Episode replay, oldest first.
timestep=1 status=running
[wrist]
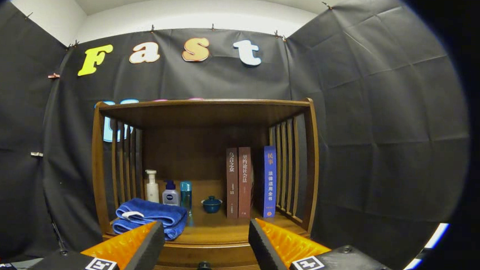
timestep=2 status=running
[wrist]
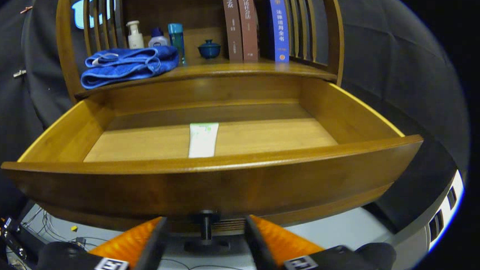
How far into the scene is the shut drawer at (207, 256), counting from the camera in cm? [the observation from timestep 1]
I'd say 33.0 cm.

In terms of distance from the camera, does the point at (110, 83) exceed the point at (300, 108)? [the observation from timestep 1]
Yes.

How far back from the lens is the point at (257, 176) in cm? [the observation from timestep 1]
Roughly 68.9 cm.

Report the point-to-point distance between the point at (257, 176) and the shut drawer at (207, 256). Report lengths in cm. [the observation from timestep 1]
approx 40.8 cm

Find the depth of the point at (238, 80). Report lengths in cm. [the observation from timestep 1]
Its depth is about 134.8 cm.

